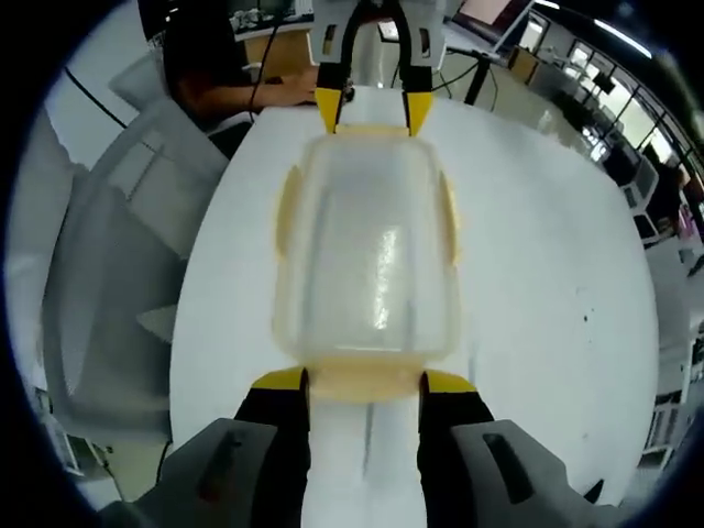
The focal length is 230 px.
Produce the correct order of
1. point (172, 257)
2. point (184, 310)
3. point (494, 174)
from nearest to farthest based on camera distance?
point (184, 310) → point (172, 257) → point (494, 174)

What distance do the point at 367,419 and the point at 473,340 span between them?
0.139m

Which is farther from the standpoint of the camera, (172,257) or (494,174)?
(494,174)

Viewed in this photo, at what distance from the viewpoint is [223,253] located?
246 millimetres

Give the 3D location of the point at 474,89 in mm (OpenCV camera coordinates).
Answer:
(364, -574, 524)

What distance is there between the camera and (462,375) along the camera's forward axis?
0.211 metres

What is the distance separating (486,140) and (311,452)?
55.7 centimetres

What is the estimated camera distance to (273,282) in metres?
0.237

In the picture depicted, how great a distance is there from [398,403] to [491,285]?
17.1cm

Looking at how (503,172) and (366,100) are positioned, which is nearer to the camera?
(503,172)

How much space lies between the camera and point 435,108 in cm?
38.8

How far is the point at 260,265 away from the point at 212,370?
0.433 ft

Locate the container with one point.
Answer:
[369,257]

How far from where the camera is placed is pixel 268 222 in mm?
264

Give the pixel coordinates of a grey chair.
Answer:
(121, 264)

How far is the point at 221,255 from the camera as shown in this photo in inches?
9.64

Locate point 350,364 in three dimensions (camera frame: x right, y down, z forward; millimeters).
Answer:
(-6, 51, 113)

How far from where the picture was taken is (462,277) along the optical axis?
0.250m

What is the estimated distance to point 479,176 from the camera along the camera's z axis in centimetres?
31.5
